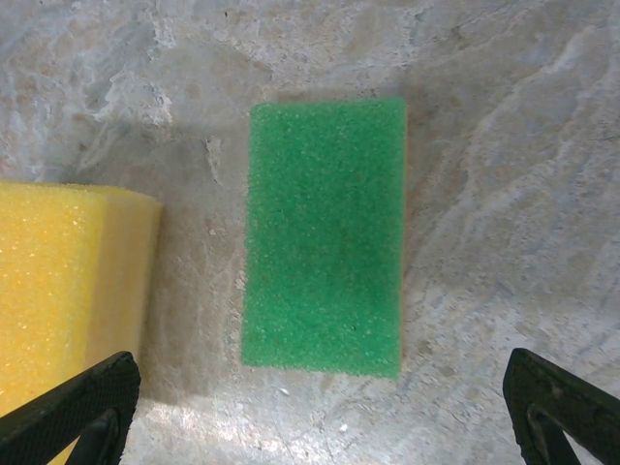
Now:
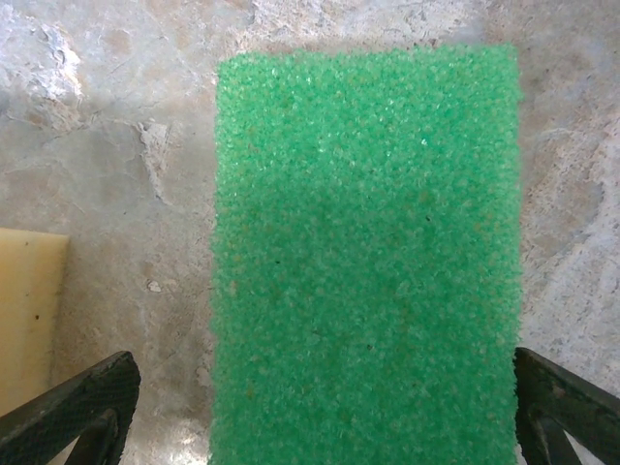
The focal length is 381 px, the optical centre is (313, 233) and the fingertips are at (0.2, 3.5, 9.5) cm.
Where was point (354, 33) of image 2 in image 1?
[327, 85]
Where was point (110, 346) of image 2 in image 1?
[186, 266]
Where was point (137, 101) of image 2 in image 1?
[204, 125]
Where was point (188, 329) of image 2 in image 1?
[231, 256]
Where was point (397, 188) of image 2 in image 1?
[341, 171]
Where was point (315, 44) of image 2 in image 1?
[305, 92]
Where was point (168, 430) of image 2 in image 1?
[219, 315]
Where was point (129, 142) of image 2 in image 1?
[199, 149]
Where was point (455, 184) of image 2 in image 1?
[370, 169]
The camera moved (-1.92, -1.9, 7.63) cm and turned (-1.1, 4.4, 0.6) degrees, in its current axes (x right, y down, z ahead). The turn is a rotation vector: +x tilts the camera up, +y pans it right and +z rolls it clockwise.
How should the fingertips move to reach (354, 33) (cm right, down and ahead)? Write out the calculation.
Same point in image 1: (327, 85)
Lens distortion: small
With the camera's turn undone = (327, 85) rotated by (1.1, -4.4, -0.6) degrees = (296, 76)
Shift in x = 296 − 354 = -58 px
Pixels from centre = 296 − 313 = -17 px
Depth = (focal length × move right − pixels from centre × move ahead) / shift = (381 × (-1.92) − (-17) × 7.63) / (-58) = (-731.52 − (-129.71)) / (-58) = -601.81 / (-58) = 10.4 cm
Right of the camera = (x − centre x) × depth / focal length = (354 − 313) × 10.4 / 381 = 1.1 cm
Down from the camera = (y − centre y) × depth / focal length = (33 − 233) × 10.4 / 381 = -5.5 cm
Offset = (right, down, depth) − fingertips = (1.1, -5.5, 10.4) − (0.2, 3.5, 9.5) = (0.9, -9.0, 0.9) cm
Between the fingers? no
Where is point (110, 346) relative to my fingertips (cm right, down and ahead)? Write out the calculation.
Same point in image 1: (186, 266)
Lens distortion: small
With the camera's turn undone = (186, 266) rotated by (1.1, -4.4, -0.6) degrees = (153, 261)
Shift in y = 261 − 346 = -85 px
Pixels from centre = 261 − 233 = 28 px
Depth = (focal length × move down − pixels from centre × move ahead) / shift = (381 × (-1.9) − 28 × 7.63) / (-85) = (-723.9 − 213.64) / (-85) = -937.54 / (-85) = 11.0 cm
Right of the camera = (x − centre x) × depth / focal length = (110 − 313) × 11.0 / 381 = -5.9 cm
Down from the camera = (y − centre y) × depth / focal length = (346 − 233) × 11.0 / 381 = 3.3 cm
Offset = (right, down, depth) − fingertips = (-5.9, 3.3, 11.0) − (0.2, 3.5, 9.5) = (-6.1, -0.2, 1.5) cm
Between the fingers? no
